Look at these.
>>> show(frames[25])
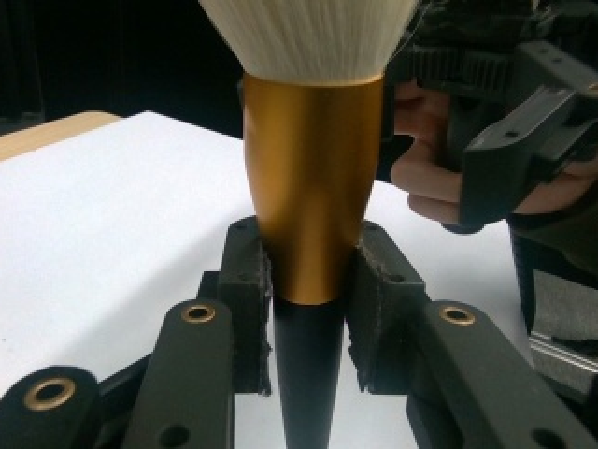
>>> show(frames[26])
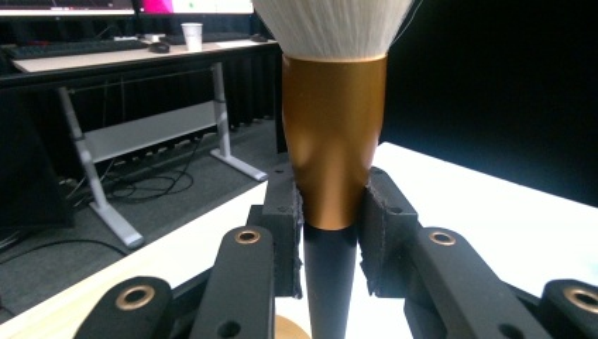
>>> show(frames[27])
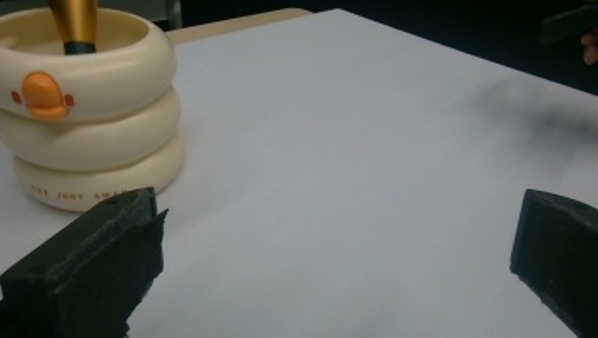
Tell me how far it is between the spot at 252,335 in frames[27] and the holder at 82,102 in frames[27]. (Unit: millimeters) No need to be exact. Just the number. 143
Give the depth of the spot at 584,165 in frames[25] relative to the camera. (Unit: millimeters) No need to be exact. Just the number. 210
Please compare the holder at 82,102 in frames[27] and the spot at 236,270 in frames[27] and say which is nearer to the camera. holder at 82,102 in frames[27]
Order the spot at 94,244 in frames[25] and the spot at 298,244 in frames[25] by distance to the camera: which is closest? spot at 298,244 in frames[25]
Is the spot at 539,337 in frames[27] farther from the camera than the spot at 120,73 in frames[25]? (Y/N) N.
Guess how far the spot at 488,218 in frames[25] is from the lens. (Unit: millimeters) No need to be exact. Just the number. 111
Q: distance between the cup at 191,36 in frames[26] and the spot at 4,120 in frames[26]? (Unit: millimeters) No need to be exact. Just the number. 692
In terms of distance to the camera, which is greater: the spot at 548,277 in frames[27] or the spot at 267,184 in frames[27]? spot at 267,184 in frames[27]
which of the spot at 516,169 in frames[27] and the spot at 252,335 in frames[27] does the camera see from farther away spot at 516,169 in frames[27]
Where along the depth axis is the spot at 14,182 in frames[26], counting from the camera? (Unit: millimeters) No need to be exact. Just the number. 1154
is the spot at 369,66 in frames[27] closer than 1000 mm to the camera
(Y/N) Y.
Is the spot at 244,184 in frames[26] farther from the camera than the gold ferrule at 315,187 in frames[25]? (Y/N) Y.
